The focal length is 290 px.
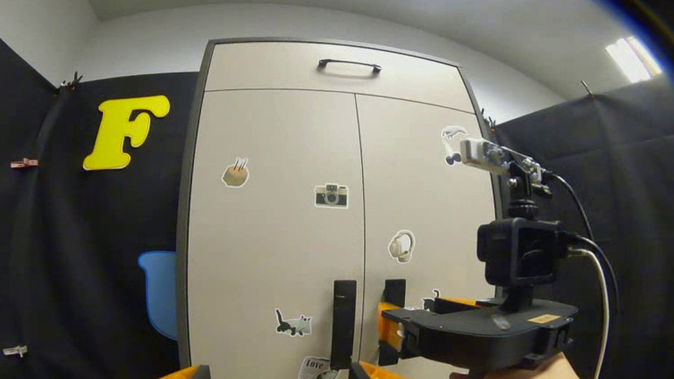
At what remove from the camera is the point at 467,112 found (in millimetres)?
541

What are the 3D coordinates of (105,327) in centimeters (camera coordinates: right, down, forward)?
(-69.7, 46.1, 56.1)

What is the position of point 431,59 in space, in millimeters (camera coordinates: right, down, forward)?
(227, -340, 569)

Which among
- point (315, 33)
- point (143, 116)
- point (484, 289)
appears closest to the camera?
point (484, 289)

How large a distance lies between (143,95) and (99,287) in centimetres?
77.1

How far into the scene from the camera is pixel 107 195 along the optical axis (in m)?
0.676

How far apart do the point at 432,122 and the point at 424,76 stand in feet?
0.433

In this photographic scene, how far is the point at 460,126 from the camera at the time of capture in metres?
0.521

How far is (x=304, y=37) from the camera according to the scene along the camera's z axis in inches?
20.80

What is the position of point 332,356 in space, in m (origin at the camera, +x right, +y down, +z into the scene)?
(0.003, 0.250, 0.323)

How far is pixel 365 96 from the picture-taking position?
1.624 ft

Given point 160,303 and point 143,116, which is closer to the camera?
point 160,303

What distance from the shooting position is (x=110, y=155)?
70.7 cm

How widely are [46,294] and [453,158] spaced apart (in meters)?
1.193

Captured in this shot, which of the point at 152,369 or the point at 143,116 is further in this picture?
the point at 143,116

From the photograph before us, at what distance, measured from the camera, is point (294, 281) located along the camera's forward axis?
1.229 feet

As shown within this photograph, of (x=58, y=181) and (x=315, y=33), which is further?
(x=315, y=33)

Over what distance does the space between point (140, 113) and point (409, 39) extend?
1.580 metres

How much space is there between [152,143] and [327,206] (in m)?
0.703

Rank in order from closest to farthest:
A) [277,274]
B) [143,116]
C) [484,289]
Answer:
1. [277,274]
2. [484,289]
3. [143,116]

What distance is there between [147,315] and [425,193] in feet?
2.720

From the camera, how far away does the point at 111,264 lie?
0.629 m

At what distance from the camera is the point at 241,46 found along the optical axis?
0.488 m
